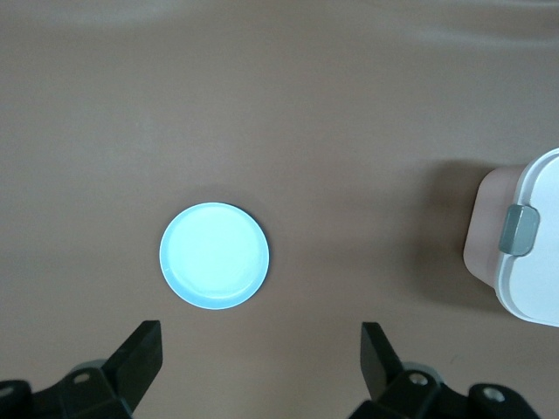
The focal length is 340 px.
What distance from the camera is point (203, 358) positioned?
616 millimetres

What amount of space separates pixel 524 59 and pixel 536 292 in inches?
15.04

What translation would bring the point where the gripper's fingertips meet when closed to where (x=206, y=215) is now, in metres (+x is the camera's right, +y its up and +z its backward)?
(-0.119, 0.059, -0.416)

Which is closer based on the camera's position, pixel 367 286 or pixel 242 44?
pixel 242 44

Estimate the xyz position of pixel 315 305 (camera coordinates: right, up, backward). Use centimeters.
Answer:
(6.0, -16.4, -60.5)

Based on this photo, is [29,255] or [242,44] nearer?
[242,44]

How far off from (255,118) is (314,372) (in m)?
0.466

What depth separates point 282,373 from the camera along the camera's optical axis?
0.619 meters

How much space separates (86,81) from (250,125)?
28.1cm

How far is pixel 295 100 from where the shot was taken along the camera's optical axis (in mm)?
563

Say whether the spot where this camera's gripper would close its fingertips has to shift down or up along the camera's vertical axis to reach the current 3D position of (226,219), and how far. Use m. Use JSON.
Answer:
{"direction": "up", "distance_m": 0.052}

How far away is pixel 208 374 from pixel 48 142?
495 millimetres

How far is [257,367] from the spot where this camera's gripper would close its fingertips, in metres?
0.505

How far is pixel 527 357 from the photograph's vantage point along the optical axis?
617 mm

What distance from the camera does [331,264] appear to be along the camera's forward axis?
59.6 centimetres

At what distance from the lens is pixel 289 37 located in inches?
21.70

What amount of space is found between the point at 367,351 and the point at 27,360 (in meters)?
0.723

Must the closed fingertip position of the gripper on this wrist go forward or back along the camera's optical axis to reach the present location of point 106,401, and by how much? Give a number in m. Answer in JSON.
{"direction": "back", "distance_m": 0.075}

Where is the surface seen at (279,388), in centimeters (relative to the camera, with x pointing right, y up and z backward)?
(-0.6, -32.5, -62.3)

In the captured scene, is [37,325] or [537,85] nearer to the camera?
[537,85]

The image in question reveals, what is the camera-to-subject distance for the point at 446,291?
602 mm

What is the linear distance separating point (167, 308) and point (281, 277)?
0.700 ft

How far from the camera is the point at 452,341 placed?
2.012ft

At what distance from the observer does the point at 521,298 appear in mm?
446

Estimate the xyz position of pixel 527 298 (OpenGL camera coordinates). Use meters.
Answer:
(0.327, -0.114, -0.446)
